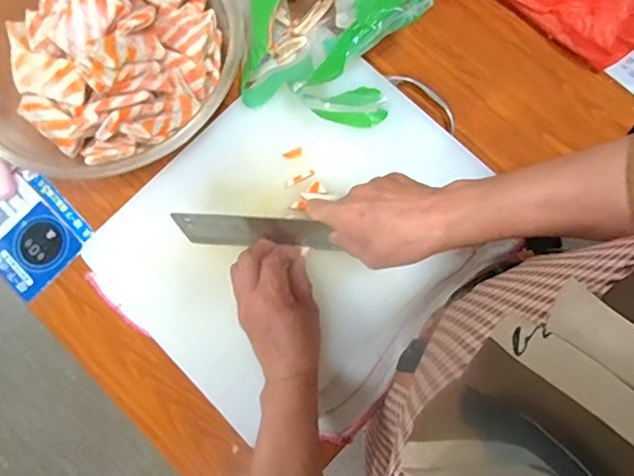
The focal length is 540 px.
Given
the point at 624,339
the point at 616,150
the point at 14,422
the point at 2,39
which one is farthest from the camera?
the point at 14,422

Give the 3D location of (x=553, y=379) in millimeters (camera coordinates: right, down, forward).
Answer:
(96, 58, 221)

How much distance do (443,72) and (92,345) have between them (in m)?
0.48

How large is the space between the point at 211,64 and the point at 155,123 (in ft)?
0.34

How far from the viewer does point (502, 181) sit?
0.40m

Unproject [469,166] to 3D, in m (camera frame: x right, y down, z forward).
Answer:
(0.155, -0.072, 0.551)

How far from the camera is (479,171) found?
0.55m

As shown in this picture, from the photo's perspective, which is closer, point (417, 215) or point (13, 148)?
point (417, 215)

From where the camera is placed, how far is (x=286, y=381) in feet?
1.52

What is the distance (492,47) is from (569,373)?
0.47 meters

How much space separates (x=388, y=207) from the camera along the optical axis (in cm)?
43.7

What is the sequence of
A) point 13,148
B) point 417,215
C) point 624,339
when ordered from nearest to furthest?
point 624,339, point 417,215, point 13,148

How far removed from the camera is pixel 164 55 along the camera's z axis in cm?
56.0

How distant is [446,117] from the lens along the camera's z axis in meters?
0.58

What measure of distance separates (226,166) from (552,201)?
32.9cm

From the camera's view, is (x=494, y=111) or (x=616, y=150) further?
(x=494, y=111)

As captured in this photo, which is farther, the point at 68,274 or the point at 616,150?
the point at 68,274

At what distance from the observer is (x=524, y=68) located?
0.59 m

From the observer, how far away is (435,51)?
600mm

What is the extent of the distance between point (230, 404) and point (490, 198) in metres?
0.32

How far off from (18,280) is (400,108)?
449mm

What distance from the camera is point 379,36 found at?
1.638 ft

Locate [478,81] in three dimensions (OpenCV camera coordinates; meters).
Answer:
(0.176, -0.171, 0.593)
